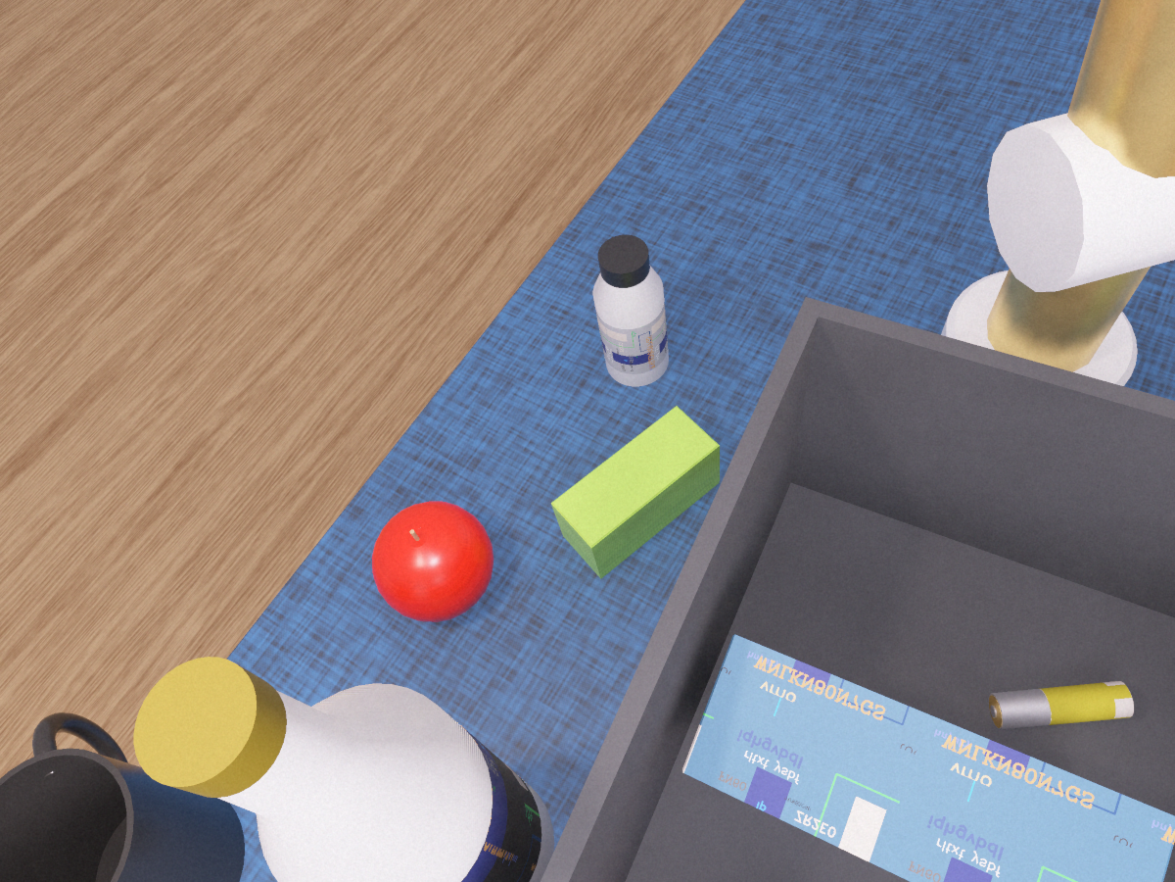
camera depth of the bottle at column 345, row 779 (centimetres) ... 25
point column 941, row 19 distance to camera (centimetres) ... 74
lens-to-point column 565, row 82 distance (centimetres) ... 212
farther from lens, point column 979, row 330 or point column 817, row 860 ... point column 979, row 330
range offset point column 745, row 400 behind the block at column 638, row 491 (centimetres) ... 8
